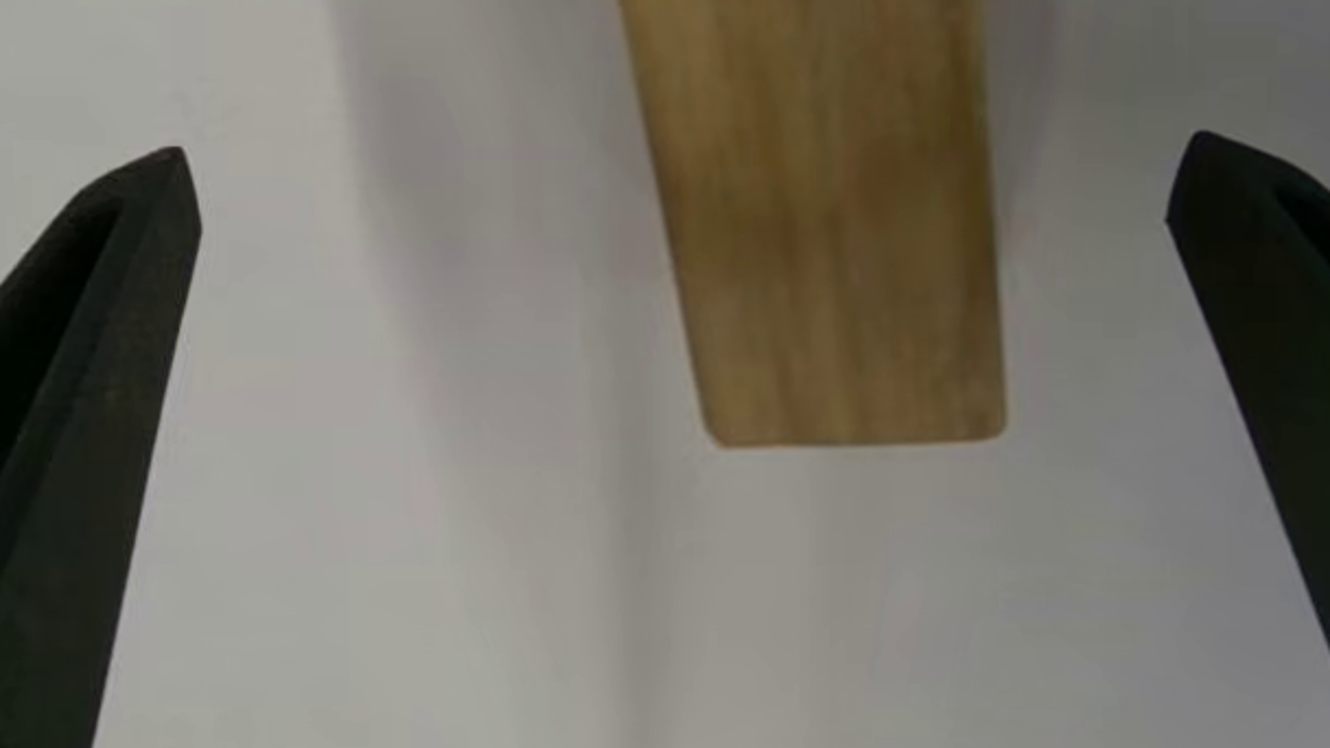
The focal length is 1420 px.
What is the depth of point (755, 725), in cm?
20.1
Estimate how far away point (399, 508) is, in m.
0.191
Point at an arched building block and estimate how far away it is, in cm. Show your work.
Position in the image: (808, 106)
Opposite edges: (643, 122), (985, 84)
Apparent span = √((985 − 643)² + (122 − 84)²) = 344 px
Actual span ≈ 2.7 cm
Distance = focal length × actual span ÷ apparent span = 1420 × 2.7 ÷ 344 = 11.1 cm
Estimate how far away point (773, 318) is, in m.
0.124
